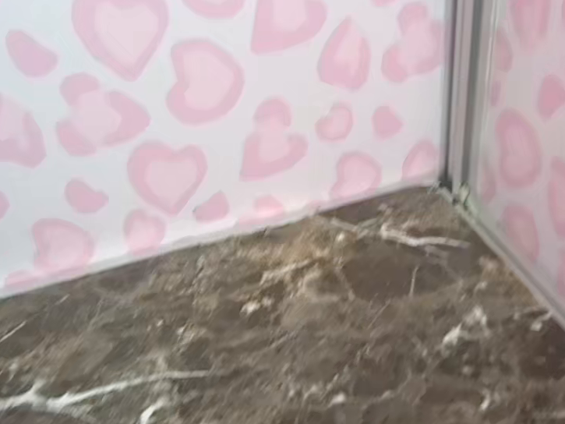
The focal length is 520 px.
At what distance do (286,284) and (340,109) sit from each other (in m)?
0.17

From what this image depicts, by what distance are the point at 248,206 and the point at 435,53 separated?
23.3cm

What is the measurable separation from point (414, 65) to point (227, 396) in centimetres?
33.7

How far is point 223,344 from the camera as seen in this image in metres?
0.40

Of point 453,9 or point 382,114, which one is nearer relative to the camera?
point 453,9

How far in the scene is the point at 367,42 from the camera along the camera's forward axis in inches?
19.20

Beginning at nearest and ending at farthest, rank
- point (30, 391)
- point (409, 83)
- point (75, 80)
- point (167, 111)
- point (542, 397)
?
point (542, 397) → point (30, 391) → point (75, 80) → point (167, 111) → point (409, 83)

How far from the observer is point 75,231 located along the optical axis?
51.4 cm

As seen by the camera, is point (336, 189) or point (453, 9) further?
point (336, 189)

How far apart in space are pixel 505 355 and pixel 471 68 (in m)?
0.26

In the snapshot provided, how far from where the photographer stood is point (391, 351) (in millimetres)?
374

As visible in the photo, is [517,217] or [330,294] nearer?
[330,294]

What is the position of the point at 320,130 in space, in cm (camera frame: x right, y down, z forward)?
(3.9, -7.5, 52.1)

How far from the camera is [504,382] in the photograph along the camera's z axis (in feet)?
1.11

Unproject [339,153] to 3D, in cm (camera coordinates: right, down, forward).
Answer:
(5.9, -5.5, 53.9)

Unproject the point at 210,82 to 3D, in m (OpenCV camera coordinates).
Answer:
(-0.063, -0.107, 0.474)

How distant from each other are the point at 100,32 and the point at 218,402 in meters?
0.29

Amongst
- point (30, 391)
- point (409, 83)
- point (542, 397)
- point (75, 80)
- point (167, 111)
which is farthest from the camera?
point (409, 83)

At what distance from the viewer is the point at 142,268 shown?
48.7cm

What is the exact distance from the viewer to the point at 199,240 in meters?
0.52

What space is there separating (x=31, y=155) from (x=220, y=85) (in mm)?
175

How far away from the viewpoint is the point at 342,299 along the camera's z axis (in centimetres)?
42.1

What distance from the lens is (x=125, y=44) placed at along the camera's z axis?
1.452ft
